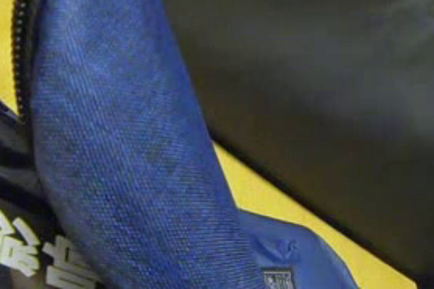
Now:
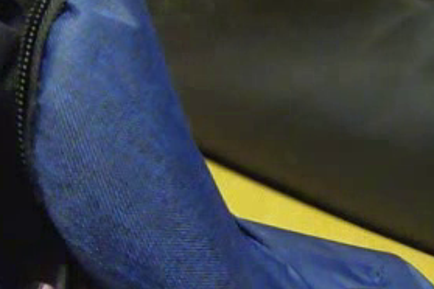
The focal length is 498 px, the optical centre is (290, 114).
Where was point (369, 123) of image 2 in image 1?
[331, 103]
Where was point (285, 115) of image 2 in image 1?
[250, 78]
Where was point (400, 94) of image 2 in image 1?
[370, 81]
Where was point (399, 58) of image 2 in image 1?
[379, 46]
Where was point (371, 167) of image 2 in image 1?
[320, 146]
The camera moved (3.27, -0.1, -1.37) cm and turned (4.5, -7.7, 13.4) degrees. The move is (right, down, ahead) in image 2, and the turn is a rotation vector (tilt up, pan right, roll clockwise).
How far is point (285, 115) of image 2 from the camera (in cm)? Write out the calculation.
Same point in image 1: (250, 78)
Lens distortion: too large to triangulate
Depth ≈ 60.8 cm
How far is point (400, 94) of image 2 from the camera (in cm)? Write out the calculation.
Same point in image 1: (370, 81)
Lens distortion: too large to triangulate
Depth ≈ 59.0 cm
